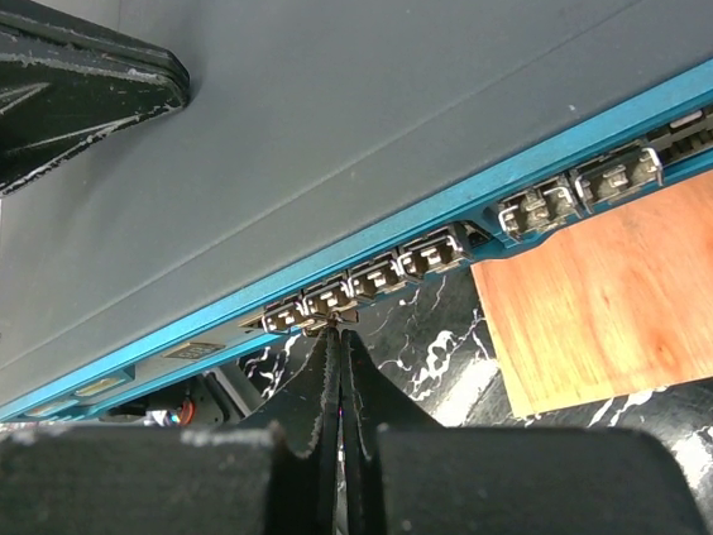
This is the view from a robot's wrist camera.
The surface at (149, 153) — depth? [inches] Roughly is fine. 6 in
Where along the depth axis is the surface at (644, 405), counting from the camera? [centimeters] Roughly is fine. 34 cm
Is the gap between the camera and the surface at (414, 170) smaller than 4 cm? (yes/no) no
